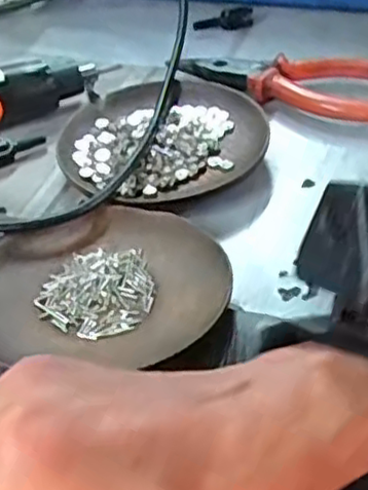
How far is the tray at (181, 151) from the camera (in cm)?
39.5
